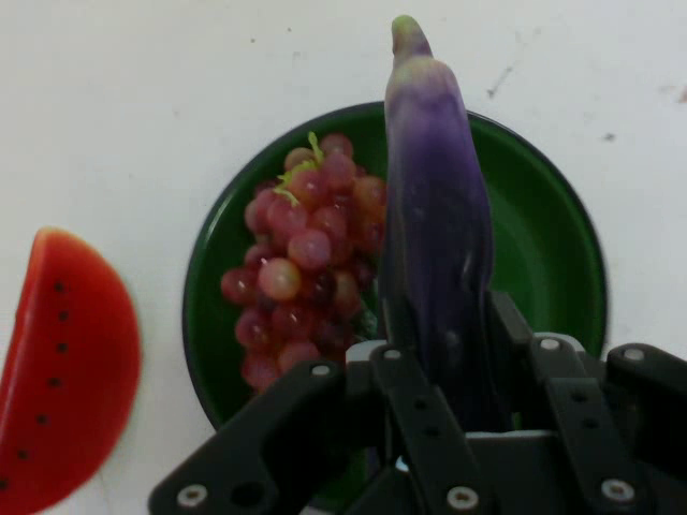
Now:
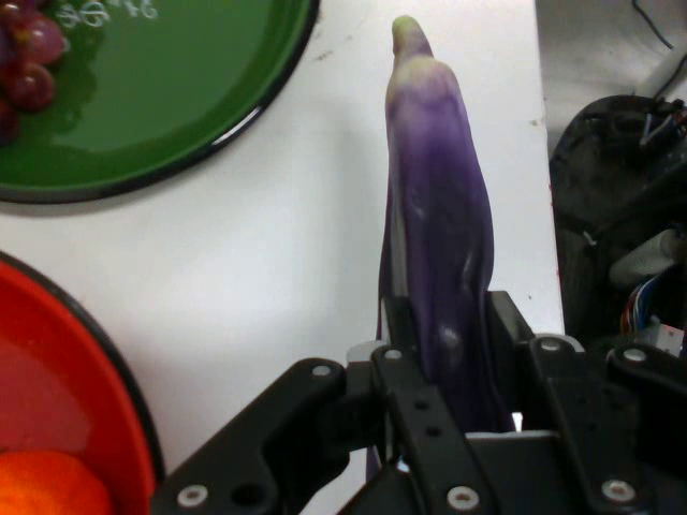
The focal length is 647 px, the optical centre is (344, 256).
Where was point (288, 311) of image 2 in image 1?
out of view
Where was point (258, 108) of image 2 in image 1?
hidden
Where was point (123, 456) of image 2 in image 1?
out of view
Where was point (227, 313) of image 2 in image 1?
out of view
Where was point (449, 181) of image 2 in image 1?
moved
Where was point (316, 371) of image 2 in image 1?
on the gripper
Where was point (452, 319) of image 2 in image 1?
moved
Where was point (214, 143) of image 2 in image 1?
hidden
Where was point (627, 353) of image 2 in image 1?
on the gripper
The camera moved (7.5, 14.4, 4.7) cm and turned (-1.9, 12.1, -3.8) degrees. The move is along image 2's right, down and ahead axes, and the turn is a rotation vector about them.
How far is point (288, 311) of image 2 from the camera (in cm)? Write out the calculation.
Match in image 1: out of view, so can't triangulate
Depth by eye ≈ 28.7 cm
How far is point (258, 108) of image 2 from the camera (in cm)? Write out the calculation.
Match in image 1: hidden, so can't triangulate
Depth by eye ≈ 29.8 cm
